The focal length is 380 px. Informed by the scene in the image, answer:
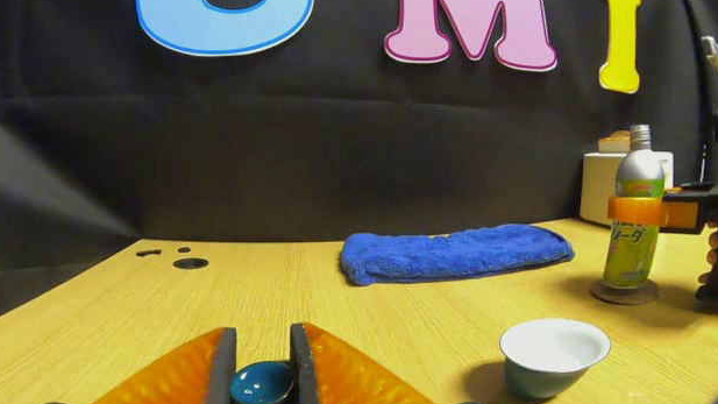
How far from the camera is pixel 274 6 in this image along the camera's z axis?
506 millimetres

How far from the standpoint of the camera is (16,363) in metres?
0.170

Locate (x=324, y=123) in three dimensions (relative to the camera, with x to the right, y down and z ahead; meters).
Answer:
(-0.055, -0.145, 0.599)

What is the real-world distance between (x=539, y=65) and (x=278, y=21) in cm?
50.7

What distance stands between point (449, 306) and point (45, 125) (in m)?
0.714

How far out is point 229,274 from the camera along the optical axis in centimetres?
50.1

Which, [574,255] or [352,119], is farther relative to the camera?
[352,119]

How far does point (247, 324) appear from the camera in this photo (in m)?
0.348

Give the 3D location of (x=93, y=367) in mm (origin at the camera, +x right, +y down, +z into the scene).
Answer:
(-189, 156, 207)

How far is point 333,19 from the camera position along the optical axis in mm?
540

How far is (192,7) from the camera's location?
18.64 inches

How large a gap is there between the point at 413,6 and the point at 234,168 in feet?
1.460

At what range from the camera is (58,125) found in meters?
0.481

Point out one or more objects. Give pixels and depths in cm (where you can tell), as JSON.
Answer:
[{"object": "open teacup", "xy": [553, 354]}, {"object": "bottle", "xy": [634, 235]}, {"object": "blue towel", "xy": [452, 252], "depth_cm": 54.2}, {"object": "dark round coaster", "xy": [624, 295]}, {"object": "wooden table", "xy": [102, 337], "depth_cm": 25.7}, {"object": "teal teacup lid", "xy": [262, 395]}]

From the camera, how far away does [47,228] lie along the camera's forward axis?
517 millimetres

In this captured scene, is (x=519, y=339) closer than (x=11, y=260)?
Yes

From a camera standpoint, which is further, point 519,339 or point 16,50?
point 16,50

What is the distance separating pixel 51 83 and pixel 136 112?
0.184 m
